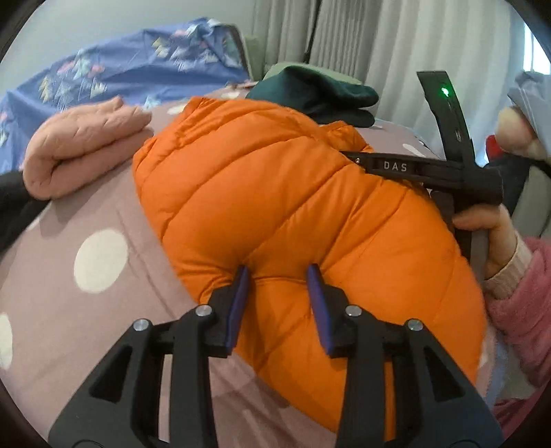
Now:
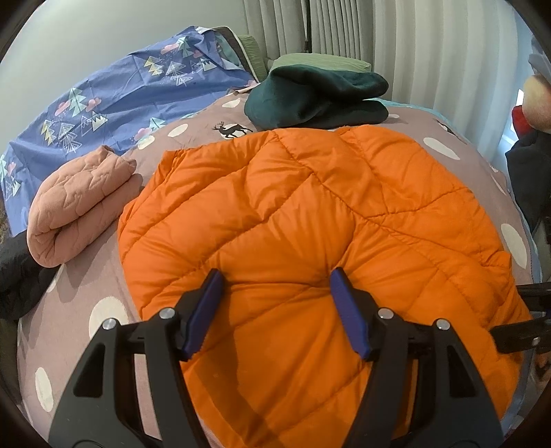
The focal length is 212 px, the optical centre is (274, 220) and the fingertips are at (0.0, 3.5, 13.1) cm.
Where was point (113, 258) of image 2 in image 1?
[115, 195]
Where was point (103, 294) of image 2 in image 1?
[98, 227]
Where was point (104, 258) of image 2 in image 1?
[104, 196]
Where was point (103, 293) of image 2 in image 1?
[99, 226]
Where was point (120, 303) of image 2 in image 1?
[119, 234]
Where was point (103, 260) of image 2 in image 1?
[103, 197]
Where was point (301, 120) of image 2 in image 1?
[304, 112]
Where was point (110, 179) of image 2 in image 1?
[125, 124]
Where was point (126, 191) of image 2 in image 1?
[137, 140]
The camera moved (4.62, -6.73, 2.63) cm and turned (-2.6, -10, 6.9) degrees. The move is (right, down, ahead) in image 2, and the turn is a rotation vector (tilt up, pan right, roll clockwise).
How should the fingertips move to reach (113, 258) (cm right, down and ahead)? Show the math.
In image 1: (115, 195)
Lens distortion: too large to triangulate
Estimated depth ≈ 21.1 cm
Right of the camera ≈ -20.8 cm
Down from the camera ≈ 5.0 cm
From the fingertips = (right, down, depth) − fingertips = (-20.8, 5.0, 21.1) − (0.0, 3.5, 13.1) = (-20.8, 1.5, 8.0) cm
Would the fingertips close on that exact spot? no
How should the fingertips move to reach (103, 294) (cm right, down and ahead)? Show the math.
In image 1: (98, 227)
Lens distortion: too large to triangulate
Estimated depth ≈ 18.2 cm
Right of the camera ≈ -20.9 cm
Down from the camera ≈ 9.0 cm
From the fingertips = (right, down, depth) − fingertips = (-20.9, 9.0, 18.2) − (0.0, 3.5, 13.1) = (-20.9, 5.5, 5.1) cm
Would the fingertips close on that exact spot? no
